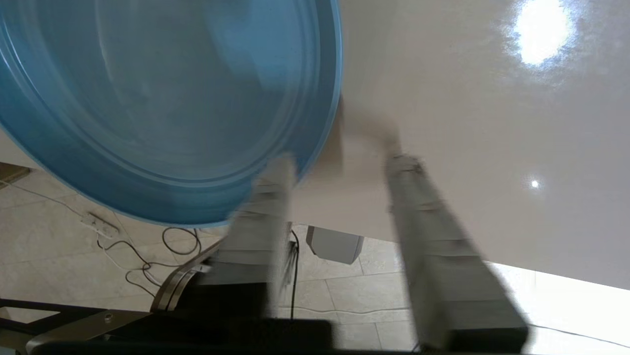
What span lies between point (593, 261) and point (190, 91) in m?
0.256

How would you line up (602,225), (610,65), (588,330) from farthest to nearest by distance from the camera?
1. (588,330)
2. (602,225)
3. (610,65)

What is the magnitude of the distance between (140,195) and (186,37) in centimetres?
10.5

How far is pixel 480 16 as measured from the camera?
0.136 m

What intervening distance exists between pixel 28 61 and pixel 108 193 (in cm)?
8.0

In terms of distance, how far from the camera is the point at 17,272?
6.055ft

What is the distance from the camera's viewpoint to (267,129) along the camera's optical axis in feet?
0.599

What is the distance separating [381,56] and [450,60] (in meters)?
0.031

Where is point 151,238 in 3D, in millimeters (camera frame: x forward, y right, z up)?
(1590, -819, -303)

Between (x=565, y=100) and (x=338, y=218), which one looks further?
(x=338, y=218)

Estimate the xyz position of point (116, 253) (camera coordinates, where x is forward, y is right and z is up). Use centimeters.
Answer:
(166.8, -104.4, -39.9)

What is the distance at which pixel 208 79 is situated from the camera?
0.171 metres

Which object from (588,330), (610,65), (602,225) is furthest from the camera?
(588,330)

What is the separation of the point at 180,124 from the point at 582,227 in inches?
9.35

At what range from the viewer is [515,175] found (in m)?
0.169

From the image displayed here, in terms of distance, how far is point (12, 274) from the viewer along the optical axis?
1855 millimetres

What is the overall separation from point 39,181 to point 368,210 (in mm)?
1875

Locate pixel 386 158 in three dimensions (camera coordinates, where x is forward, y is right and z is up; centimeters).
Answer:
(17.3, 3.9, 1.0)

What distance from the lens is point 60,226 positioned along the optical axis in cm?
163.3

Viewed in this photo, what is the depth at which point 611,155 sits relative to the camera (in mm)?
157

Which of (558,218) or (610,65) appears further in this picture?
(558,218)

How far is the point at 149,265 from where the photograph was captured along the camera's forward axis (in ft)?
5.505

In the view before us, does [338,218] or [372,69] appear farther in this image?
[338,218]
